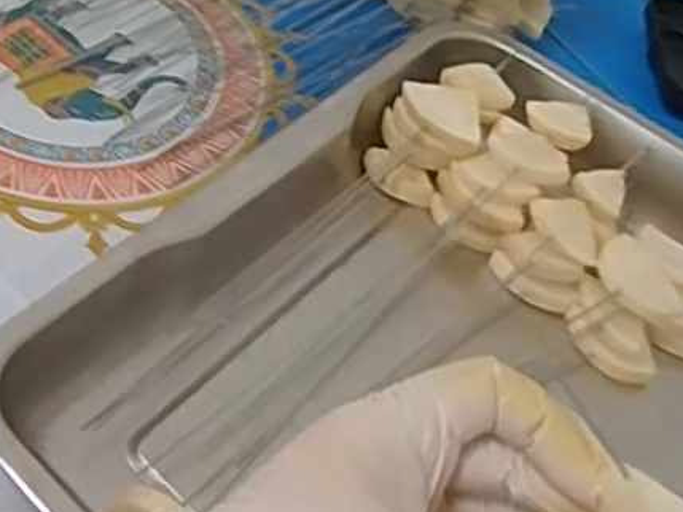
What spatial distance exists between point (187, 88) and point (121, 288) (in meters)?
0.185

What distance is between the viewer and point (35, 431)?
404 mm

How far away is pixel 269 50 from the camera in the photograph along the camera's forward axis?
0.599 m

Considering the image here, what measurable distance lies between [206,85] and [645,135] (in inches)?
9.45

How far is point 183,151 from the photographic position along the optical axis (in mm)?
537

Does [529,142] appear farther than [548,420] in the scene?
Yes

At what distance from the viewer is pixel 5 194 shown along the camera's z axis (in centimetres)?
48.5

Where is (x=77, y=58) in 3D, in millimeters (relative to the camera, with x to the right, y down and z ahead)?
(-158, -119, 562)

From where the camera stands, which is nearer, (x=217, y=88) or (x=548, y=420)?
(x=548, y=420)

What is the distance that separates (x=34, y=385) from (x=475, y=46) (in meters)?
0.336

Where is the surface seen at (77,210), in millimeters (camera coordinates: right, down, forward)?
(-137, -22, 492)

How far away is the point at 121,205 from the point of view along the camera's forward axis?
1.655 ft

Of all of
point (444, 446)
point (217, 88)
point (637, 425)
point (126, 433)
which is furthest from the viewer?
point (217, 88)

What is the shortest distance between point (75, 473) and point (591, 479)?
0.212m

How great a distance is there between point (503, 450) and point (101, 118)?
316 millimetres

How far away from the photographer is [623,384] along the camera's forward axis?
0.527m

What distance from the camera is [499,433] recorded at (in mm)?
310

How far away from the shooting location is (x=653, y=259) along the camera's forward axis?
0.531m

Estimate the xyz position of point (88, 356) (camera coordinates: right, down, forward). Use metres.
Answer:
(-0.111, 0.046, 0.422)

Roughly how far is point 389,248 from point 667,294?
0.129m

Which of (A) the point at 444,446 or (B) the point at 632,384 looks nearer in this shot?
(A) the point at 444,446

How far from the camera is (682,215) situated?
570 millimetres

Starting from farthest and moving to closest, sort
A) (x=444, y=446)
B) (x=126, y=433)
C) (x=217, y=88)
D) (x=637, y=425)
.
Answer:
(x=217, y=88) → (x=637, y=425) → (x=126, y=433) → (x=444, y=446)
